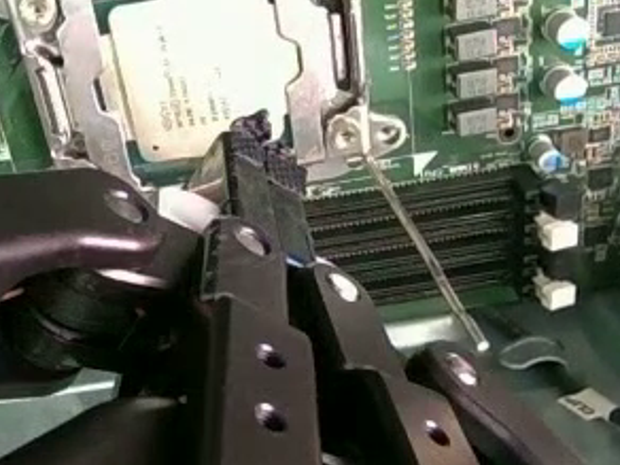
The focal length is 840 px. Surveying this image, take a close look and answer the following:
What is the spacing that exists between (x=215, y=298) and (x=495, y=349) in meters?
0.168

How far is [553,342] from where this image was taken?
25.0 cm

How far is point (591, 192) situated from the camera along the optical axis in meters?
0.248

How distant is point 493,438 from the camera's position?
11.4 cm

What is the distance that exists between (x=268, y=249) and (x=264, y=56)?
9.1 centimetres

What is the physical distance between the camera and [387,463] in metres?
0.094

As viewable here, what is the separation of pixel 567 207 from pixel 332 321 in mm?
127

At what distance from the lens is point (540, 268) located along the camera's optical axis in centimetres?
24.4

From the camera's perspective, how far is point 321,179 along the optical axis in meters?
0.234

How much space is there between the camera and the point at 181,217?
5.32 inches

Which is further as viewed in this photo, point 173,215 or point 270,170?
point 270,170

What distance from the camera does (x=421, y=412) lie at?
10.2 cm

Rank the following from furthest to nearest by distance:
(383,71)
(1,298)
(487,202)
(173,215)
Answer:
(487,202) → (383,71) → (173,215) → (1,298)

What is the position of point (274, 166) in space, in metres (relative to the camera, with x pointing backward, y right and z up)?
(-0.159, -0.007, 0.012)

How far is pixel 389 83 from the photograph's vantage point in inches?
8.74

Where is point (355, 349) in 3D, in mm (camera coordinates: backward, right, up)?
(-113, 6, -15)

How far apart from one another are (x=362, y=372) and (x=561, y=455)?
0.099ft

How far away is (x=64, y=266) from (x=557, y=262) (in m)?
0.166

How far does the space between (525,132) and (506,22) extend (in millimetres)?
32

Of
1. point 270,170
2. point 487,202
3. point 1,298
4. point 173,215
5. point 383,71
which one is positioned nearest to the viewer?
point 1,298

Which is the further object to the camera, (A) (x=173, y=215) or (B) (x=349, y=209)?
(B) (x=349, y=209)

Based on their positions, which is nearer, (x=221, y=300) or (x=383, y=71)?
(x=221, y=300)

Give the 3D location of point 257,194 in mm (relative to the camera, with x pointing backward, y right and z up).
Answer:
(-147, -9, 7)
